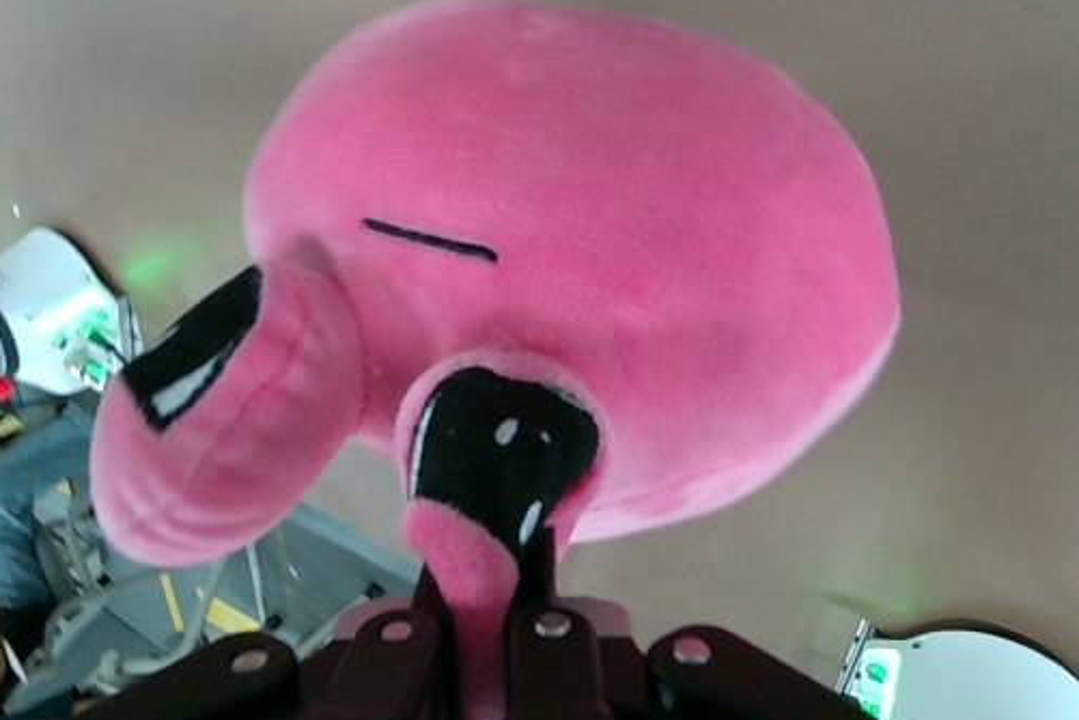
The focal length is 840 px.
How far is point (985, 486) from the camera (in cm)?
57.1
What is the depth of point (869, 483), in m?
0.616
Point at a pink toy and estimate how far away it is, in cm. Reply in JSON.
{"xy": [580, 274], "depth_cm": 18.4}
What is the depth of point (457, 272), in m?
0.191
